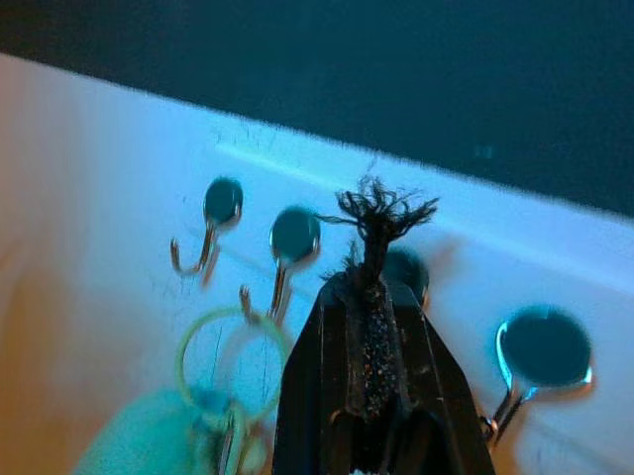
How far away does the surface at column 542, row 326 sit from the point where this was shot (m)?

0.113 meters.

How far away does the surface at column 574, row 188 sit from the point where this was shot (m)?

0.124 meters.

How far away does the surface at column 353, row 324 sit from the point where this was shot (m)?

0.080 meters.

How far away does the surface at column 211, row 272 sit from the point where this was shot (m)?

0.184 meters.

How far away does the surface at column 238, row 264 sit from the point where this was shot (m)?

0.176 meters.

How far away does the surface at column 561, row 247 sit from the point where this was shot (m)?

0.118 meters.

